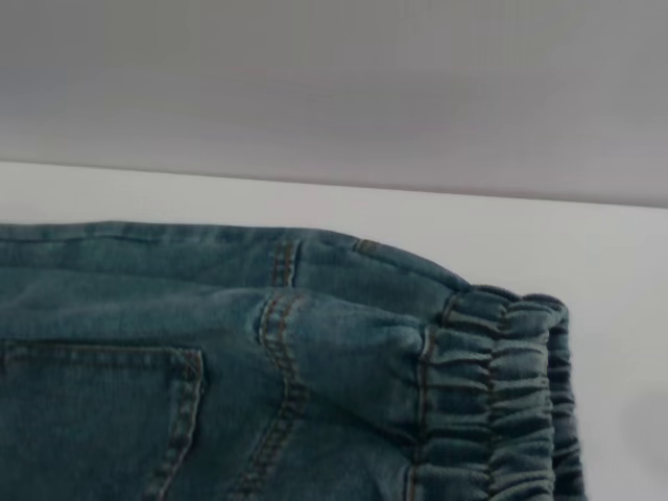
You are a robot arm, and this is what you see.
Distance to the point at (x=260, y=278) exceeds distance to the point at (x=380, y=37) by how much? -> 0.045 meters
